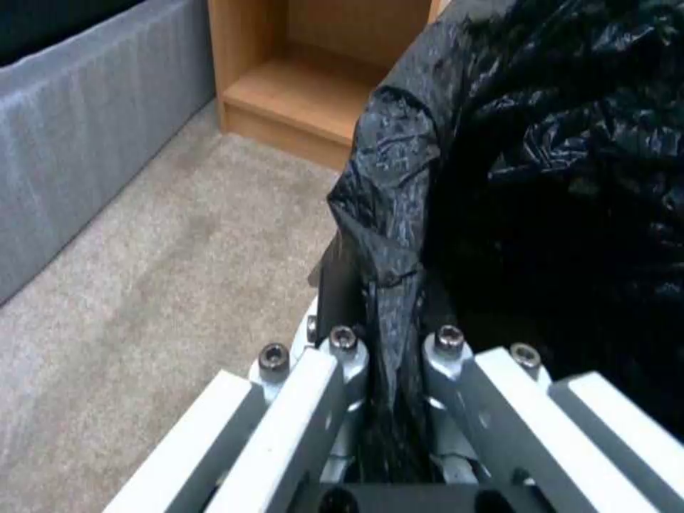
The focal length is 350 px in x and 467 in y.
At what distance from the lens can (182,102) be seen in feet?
2.266

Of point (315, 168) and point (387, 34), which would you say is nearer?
point (315, 168)

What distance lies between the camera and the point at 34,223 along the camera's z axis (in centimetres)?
45.3

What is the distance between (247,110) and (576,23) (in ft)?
2.071

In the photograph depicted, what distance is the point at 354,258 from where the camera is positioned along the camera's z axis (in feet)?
0.364

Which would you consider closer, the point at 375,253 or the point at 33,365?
the point at 375,253

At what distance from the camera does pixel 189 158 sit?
66.4cm

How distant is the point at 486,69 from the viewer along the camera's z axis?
15.3cm

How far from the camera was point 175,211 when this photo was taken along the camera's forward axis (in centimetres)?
58.0

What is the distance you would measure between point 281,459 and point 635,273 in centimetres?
22.4

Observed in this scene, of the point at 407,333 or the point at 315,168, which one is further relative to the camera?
the point at 315,168

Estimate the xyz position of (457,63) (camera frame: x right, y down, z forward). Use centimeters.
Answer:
(4.6, -5.7, 13.7)

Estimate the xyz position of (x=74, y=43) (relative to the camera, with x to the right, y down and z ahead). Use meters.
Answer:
(-0.370, -0.221, 0.479)

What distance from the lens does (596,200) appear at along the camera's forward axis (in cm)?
18.6

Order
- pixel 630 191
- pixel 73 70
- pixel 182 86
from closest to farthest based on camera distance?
pixel 630 191, pixel 73 70, pixel 182 86

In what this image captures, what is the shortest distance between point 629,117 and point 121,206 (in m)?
0.643

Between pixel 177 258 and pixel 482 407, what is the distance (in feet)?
1.732

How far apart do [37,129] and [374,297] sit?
52.6cm

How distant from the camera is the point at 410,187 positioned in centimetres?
11.1

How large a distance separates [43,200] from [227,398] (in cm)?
53.6

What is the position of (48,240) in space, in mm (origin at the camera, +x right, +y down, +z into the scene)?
(-404, -15, 477)

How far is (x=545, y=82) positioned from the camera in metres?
0.166

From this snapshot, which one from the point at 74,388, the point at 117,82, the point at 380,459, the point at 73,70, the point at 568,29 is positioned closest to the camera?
the point at 380,459
